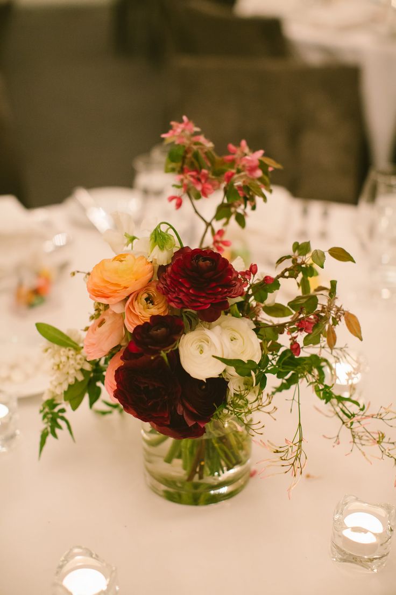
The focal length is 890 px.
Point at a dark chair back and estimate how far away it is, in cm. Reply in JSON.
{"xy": [281, 117], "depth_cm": 198.4}
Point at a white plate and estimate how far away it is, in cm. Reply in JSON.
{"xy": [107, 203], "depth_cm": 165.3}
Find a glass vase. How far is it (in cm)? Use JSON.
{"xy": [198, 463], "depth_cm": 97.1}
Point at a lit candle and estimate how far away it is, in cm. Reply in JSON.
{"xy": [361, 533], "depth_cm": 94.0}
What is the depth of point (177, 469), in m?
0.986
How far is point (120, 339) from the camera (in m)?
0.901
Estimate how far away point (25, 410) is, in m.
1.154
